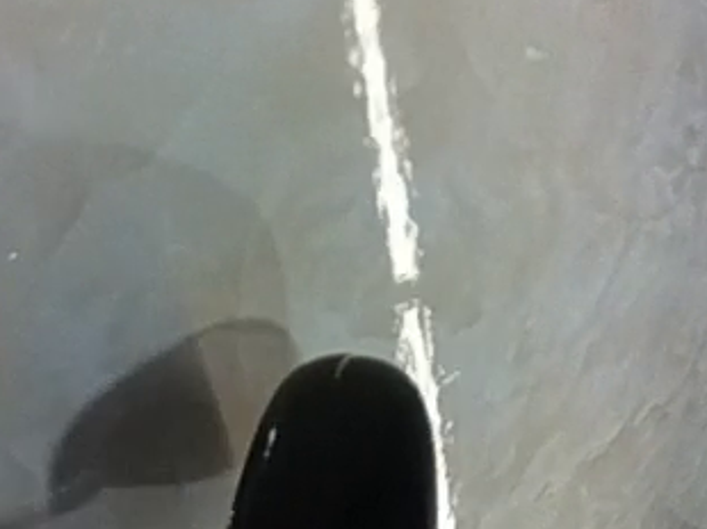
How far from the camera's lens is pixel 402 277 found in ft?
0.447

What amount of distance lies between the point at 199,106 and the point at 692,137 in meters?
0.146

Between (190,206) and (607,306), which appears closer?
(190,206)

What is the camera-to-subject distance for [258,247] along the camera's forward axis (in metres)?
0.115

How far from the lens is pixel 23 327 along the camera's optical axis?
0.094m

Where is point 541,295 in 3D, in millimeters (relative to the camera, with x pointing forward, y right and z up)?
(166, 41, -7)

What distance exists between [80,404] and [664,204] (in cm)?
15.4

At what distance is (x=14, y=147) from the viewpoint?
0.285 ft

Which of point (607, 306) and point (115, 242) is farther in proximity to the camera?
point (607, 306)

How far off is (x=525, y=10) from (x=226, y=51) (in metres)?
0.064

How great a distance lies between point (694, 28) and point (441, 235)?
9.9cm

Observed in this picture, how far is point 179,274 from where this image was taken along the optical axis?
0.352ft

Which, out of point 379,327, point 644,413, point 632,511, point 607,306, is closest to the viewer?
point 379,327

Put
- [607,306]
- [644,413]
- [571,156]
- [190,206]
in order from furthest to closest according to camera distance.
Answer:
1. [644,413]
2. [607,306]
3. [571,156]
4. [190,206]

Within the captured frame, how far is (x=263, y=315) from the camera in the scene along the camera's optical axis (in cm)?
11.9

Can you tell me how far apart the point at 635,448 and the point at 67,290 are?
7.37 inches

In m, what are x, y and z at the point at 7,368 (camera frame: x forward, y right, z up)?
(0.094, -0.045, -0.014)

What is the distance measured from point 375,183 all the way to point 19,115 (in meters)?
0.059

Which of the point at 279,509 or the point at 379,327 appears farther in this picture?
the point at 379,327

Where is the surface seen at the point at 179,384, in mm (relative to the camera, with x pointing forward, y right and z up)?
(113, -26, -18)

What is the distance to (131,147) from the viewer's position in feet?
0.318

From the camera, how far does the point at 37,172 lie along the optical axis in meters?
0.090

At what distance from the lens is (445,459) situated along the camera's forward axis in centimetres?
16.2
